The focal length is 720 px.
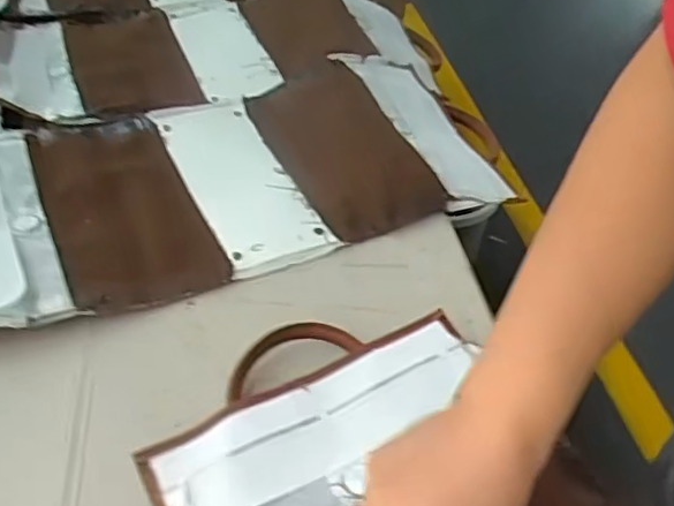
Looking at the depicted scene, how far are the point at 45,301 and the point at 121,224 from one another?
93mm

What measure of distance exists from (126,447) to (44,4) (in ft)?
2.21

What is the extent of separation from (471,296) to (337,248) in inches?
4.74

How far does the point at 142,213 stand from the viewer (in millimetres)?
606

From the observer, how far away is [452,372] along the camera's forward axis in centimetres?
49.0

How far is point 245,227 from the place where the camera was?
61.3 cm

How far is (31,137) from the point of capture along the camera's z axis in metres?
0.67

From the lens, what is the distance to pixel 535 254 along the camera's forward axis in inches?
13.85

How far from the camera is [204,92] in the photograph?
79.4 centimetres

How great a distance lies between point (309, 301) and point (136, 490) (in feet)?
0.61

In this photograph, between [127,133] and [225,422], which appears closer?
[225,422]

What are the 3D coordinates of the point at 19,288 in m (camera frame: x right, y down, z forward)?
(-0.229, 0.026, 0.532)

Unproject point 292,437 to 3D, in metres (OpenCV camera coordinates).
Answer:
(-0.028, 0.116, 0.454)

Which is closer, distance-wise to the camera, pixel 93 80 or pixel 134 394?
pixel 134 394

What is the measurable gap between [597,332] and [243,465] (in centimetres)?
22.5

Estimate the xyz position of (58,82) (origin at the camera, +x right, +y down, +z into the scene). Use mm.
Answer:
(-294, -180, 778)

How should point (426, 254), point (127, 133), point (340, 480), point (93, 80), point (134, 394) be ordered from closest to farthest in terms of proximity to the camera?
point (340, 480) → point (134, 394) → point (426, 254) → point (127, 133) → point (93, 80)

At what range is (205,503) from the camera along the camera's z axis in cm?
41.9

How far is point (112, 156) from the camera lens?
66.3 centimetres

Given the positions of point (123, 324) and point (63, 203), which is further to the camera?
point (63, 203)

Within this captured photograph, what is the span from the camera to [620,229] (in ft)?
1.11

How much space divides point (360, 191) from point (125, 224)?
20.2 centimetres

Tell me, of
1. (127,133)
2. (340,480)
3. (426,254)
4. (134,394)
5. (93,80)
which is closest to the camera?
(340,480)
